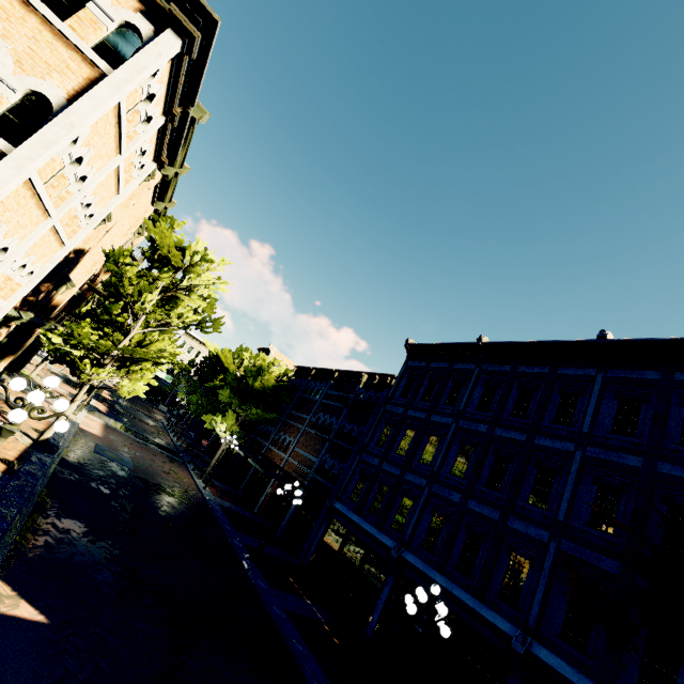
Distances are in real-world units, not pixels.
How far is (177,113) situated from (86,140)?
353 centimetres

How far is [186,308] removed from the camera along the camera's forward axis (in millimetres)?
16109

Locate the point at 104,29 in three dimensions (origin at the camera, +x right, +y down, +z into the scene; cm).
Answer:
(-479, -630, 689)

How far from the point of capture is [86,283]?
22016 millimetres

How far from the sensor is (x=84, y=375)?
540 inches

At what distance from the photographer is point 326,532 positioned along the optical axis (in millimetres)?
17156

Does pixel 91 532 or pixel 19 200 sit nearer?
pixel 19 200

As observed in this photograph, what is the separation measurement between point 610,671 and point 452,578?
4.55 m

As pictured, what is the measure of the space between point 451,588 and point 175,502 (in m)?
13.2

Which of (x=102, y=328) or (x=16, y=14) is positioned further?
(x=102, y=328)

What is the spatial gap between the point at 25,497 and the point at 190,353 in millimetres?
57879

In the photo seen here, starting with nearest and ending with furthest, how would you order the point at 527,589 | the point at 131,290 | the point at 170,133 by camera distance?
the point at 527,589, the point at 170,133, the point at 131,290

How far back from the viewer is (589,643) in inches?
339

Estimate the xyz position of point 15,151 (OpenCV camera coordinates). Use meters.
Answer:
(-5.75, -3.36, 6.02)

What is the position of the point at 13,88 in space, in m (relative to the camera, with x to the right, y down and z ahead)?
(-5.87, -4.53, 6.11)

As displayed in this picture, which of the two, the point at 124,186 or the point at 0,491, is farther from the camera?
the point at 124,186

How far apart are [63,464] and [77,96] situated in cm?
1354

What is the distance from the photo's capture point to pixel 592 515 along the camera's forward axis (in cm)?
1012

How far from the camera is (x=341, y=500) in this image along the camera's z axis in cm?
1778

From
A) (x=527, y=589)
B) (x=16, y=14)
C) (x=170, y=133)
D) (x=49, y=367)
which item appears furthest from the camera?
(x=49, y=367)

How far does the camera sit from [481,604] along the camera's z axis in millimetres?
10539

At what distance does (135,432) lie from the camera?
2752 cm

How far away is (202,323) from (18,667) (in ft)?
40.3
